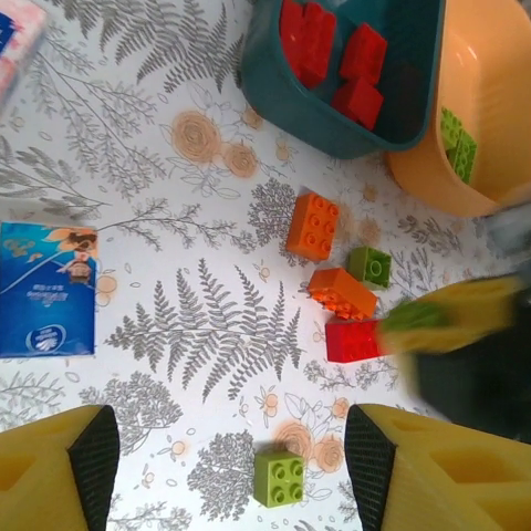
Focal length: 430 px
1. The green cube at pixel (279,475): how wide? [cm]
4
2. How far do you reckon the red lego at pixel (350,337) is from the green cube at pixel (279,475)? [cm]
12
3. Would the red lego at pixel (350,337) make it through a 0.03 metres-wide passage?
No.
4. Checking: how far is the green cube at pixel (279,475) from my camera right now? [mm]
309
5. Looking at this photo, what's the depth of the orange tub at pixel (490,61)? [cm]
50
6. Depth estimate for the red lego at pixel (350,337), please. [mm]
354
